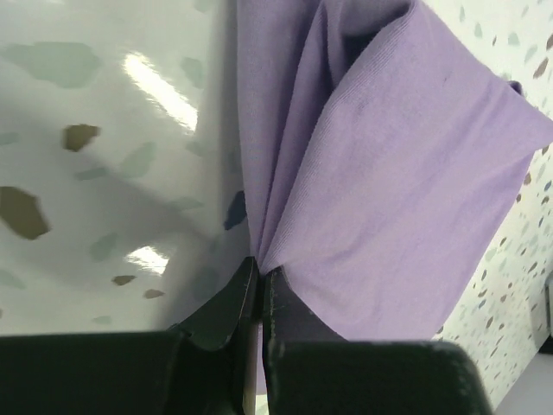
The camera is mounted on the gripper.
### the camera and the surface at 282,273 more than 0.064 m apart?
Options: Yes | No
Yes

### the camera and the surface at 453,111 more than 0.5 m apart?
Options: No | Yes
No

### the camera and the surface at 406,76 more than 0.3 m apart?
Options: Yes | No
No

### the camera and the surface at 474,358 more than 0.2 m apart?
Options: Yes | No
Yes

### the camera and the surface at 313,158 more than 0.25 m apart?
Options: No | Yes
No

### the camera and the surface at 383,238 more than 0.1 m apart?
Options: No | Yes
Yes

